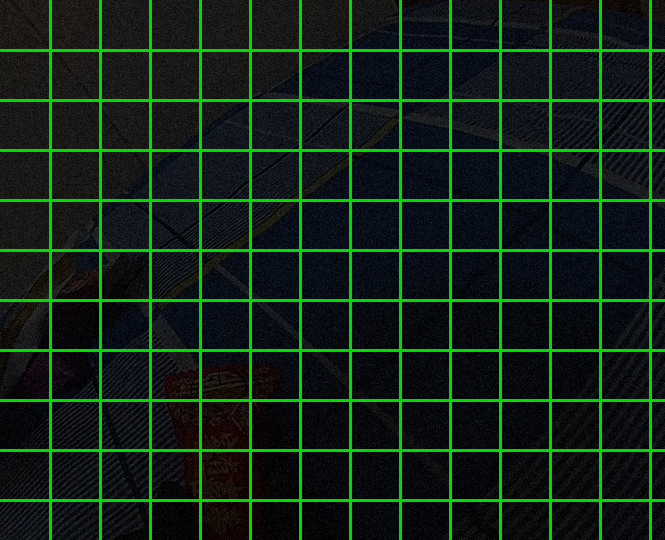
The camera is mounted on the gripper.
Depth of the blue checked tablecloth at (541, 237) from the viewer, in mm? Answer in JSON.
{"result_mm": 155}

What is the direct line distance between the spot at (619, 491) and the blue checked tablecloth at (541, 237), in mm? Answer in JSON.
{"result_mm": 90}

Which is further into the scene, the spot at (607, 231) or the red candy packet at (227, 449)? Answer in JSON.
{"result": "spot at (607, 231)"}

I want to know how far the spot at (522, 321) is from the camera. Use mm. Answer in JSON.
{"result_mm": 134}

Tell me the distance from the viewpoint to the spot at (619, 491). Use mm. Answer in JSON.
{"result_mm": 89}

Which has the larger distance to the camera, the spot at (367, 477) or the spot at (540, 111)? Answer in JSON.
{"result": "spot at (540, 111)"}

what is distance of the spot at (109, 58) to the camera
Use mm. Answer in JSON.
{"result_mm": 341}

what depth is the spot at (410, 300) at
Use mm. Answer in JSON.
{"result_mm": 156}

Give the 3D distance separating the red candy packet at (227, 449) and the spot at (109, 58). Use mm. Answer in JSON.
{"result_mm": 366}

